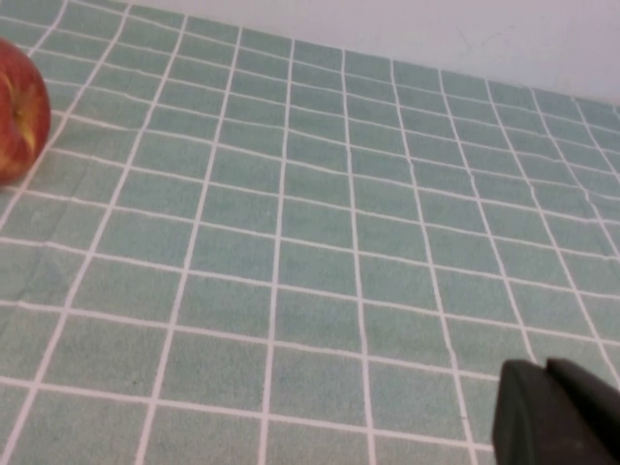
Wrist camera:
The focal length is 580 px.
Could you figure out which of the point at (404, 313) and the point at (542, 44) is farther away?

That would be the point at (542, 44).

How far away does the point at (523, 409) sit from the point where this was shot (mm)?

Roughly 95 mm.

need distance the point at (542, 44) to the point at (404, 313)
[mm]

346 mm or so.

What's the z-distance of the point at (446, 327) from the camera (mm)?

Depth: 320 mm.

